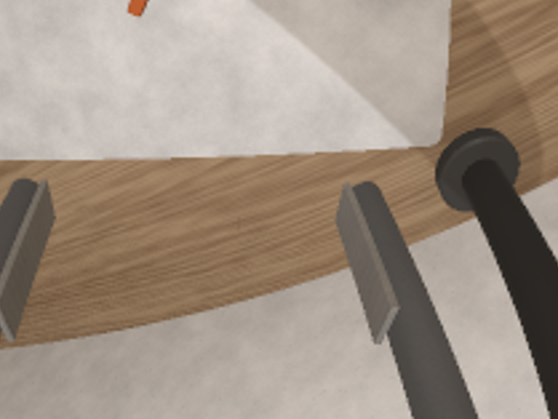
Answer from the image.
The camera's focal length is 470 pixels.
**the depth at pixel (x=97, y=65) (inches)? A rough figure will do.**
About 15 inches

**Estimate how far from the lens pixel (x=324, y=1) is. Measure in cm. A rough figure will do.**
About 36 centimetres

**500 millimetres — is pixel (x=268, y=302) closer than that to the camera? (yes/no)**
No

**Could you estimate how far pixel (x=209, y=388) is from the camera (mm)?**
About 672 millimetres

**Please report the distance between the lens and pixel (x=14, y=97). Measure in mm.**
About 415 millimetres

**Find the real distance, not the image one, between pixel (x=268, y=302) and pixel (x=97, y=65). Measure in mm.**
About 493 millimetres

